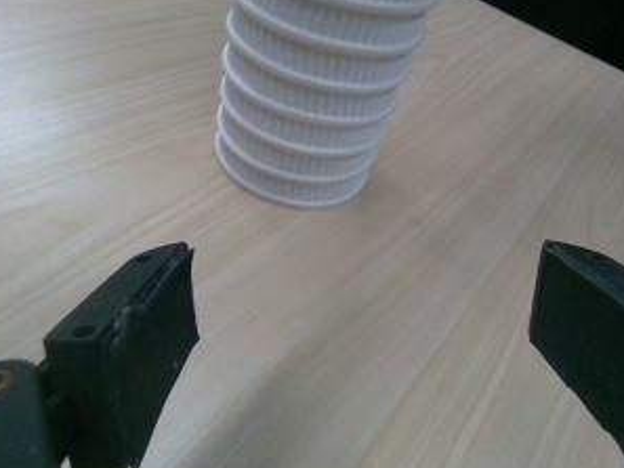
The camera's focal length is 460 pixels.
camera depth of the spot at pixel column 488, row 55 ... 40.1 centimetres.
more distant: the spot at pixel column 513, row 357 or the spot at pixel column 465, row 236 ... The spot at pixel column 465, row 236.
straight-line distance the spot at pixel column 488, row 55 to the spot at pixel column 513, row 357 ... 31.3 centimetres.
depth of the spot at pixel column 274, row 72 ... 16.7 centimetres.
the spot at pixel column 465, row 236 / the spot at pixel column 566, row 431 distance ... 9.6 centimetres.
